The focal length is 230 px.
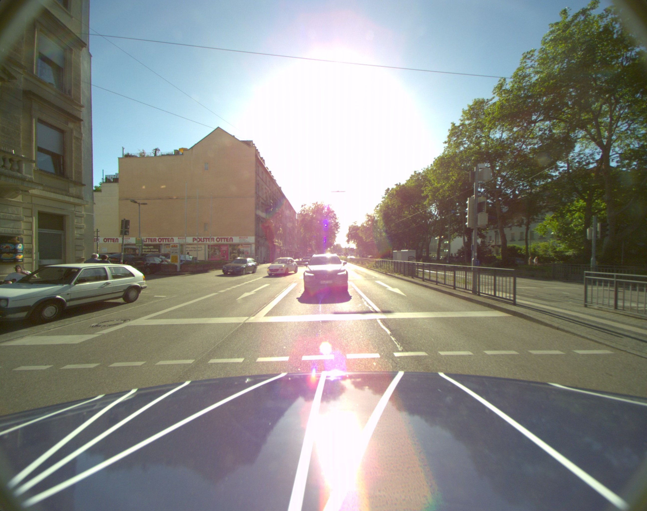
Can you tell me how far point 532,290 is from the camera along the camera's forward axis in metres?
9.90

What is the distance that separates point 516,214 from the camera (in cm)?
3237

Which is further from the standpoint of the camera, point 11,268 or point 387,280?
point 387,280

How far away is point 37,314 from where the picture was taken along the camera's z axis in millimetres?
5514

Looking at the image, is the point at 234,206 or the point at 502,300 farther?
the point at 234,206

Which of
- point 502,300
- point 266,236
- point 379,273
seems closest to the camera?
point 502,300

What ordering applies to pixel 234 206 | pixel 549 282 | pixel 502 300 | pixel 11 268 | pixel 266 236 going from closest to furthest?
1. pixel 502 300
2. pixel 11 268
3. pixel 549 282
4. pixel 234 206
5. pixel 266 236

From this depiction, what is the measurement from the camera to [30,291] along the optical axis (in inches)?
233

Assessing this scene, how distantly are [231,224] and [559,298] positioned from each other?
125ft

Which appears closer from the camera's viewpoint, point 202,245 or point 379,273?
point 379,273

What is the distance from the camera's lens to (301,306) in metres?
7.74

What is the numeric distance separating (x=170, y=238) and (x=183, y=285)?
30701 millimetres

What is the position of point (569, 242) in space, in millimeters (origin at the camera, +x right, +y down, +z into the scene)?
(38042, -2387, 35366)

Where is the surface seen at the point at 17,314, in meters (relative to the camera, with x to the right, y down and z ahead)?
(-7.06, 1.29, 5.22)

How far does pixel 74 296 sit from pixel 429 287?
12.2 meters

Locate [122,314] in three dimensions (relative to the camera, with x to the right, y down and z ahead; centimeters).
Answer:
(-652, 182, 733)

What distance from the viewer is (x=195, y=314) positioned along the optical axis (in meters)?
7.12

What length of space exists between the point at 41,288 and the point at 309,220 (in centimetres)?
6612

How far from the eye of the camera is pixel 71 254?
1009cm

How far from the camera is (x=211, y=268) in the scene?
22999mm

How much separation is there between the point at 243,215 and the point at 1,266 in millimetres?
30121

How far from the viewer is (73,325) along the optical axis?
6050 mm

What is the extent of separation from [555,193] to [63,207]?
4562cm
